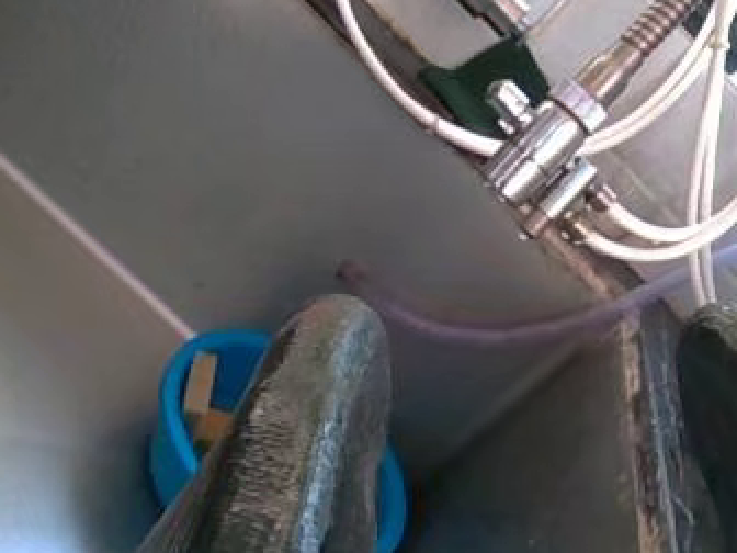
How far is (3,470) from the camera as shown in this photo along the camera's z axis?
0.440 meters

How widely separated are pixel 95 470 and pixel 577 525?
260mm

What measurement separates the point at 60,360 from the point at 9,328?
0.032 m

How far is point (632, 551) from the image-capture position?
30.9 cm

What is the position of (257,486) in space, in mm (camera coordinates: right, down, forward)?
(-8, 15, 64)

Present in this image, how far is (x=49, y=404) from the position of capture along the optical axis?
0.486 meters

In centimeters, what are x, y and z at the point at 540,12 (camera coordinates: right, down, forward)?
(10.2, -15.7, 51.3)

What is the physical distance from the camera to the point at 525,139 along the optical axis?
1.117 feet

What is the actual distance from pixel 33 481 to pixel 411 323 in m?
0.227

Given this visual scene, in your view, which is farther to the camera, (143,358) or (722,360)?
(143,358)

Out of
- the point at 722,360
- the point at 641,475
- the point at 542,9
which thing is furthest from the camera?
the point at 542,9

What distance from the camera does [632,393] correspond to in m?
0.412

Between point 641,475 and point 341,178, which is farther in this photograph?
point 341,178

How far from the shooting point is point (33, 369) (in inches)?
19.44

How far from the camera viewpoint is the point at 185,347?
19.87 inches

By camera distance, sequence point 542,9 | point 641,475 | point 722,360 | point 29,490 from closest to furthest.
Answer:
1. point 722,360
2. point 641,475
3. point 29,490
4. point 542,9

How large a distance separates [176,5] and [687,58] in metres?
0.304

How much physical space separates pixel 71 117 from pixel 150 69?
64mm

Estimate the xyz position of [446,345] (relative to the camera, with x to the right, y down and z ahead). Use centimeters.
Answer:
(4.8, 4.3, 54.3)

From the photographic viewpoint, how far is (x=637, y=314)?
488 mm

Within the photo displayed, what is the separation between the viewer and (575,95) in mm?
335

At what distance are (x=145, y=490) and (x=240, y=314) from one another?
134mm

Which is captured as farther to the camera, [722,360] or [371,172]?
[371,172]
